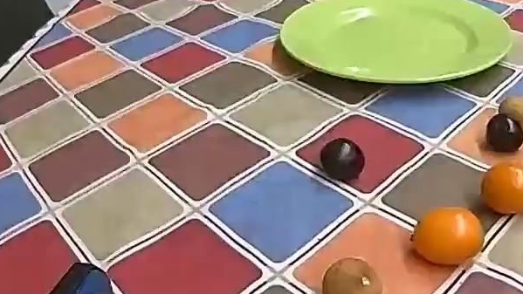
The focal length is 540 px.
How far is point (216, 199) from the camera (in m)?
0.335
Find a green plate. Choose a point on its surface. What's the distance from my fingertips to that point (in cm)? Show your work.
Where the fingertips would meet: pixel (333, 256), depth ≈ 13.1 cm
Green plate: pixel (395, 32), depth ≈ 53.6 cm
Forward = object depth - fingertip depth = 53.6 - 13.1 = 40.5 cm
Right of the fingertips ≈ 6.2 cm
Down from the fingertips ≈ -11.9 cm
Total distance = √(forward² + right² + down²) = √(40.5² + 6.2² + (-11.9)²) = 42.7 cm
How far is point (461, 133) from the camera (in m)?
0.388
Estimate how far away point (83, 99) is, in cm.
46.1
